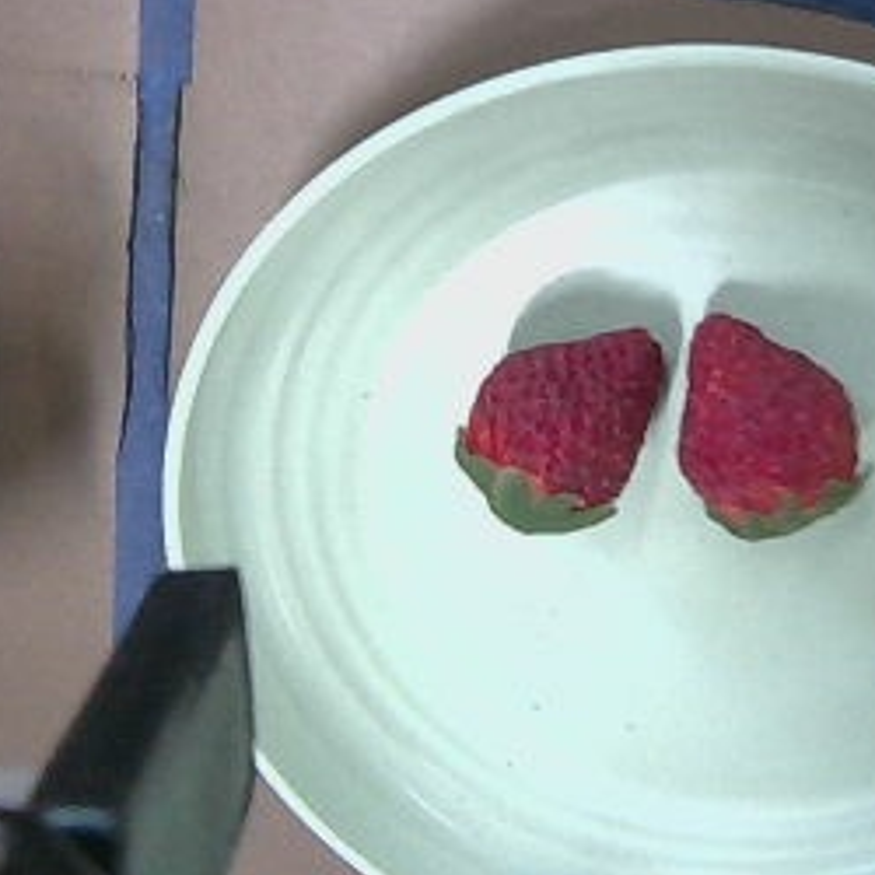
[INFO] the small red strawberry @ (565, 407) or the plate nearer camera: small red strawberry
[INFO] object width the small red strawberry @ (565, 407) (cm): 2.7
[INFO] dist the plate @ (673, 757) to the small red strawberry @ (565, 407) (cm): 9.7
